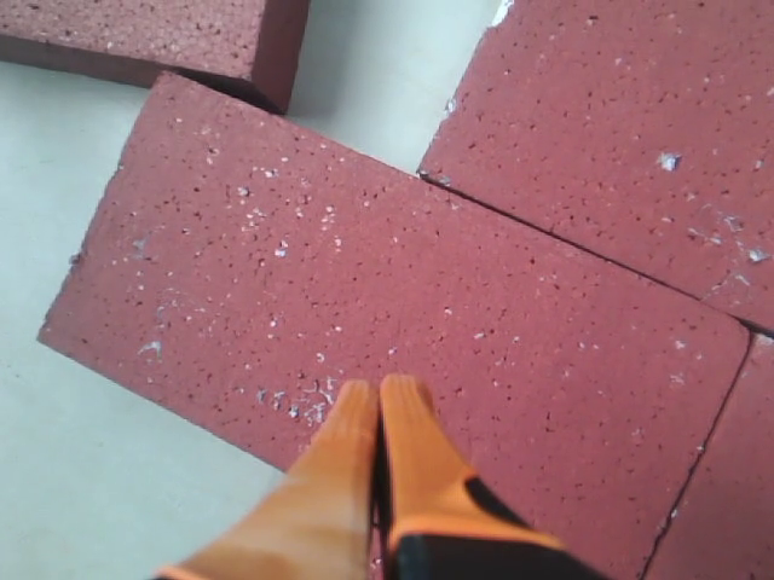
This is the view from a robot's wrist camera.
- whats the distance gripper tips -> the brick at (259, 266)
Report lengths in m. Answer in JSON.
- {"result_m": 0.121}
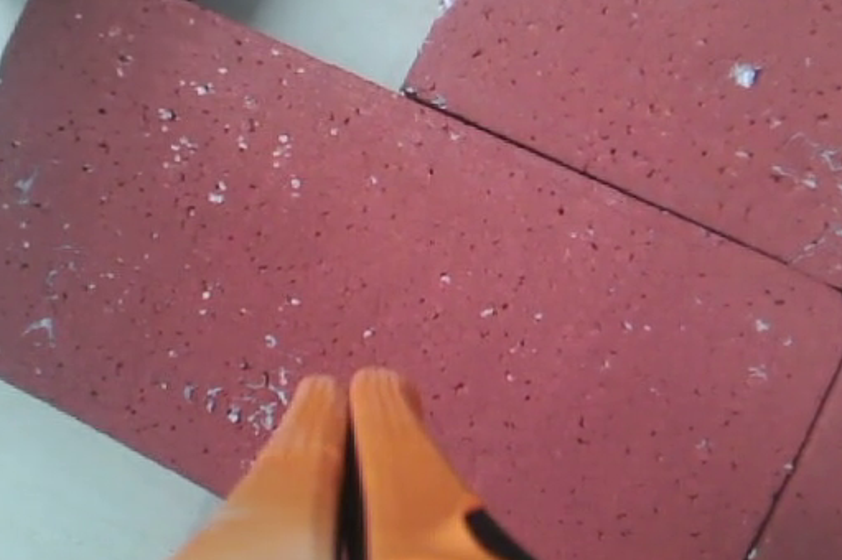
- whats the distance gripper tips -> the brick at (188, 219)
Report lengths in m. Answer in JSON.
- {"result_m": 0.120}
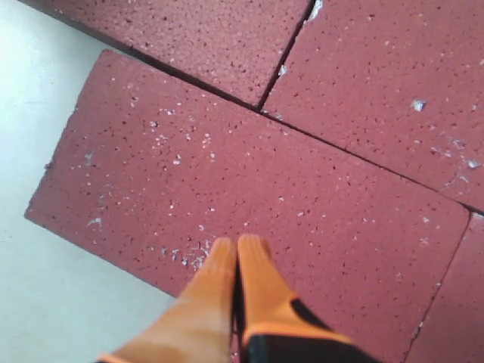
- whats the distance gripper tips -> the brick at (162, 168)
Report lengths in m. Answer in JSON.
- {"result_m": 0.121}
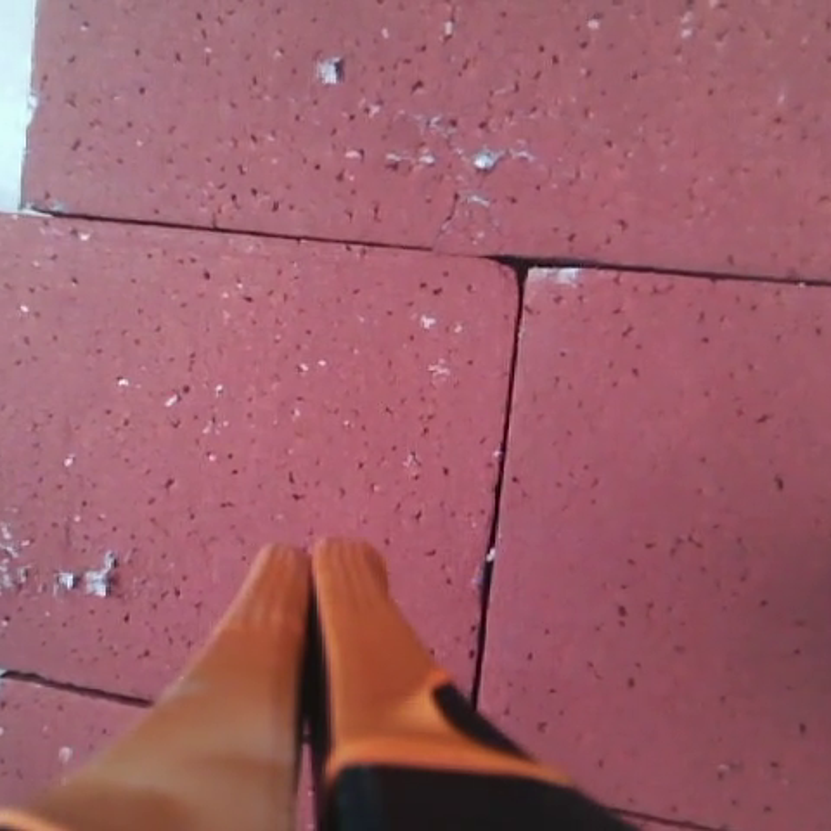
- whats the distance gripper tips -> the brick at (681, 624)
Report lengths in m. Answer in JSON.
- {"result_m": 0.107}
